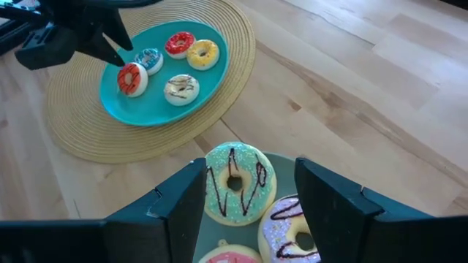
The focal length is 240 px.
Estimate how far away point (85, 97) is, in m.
0.39
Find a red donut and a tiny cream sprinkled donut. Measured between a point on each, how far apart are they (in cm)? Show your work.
Red donut: pixel (180, 41), depth ≈ 37.4 cm
Tiny cream sprinkled donut: pixel (203, 51), depth ≈ 35.2 cm
Difference across the image ≈ 4.5 cm
Depth difference = 37.4 − 35.2 = 2.2 cm
Total distance = √(difference across the image² + depth difference²) = √(4.5² + 2.2²) = 5.0 cm
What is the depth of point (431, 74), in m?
0.29
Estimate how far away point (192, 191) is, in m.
0.08
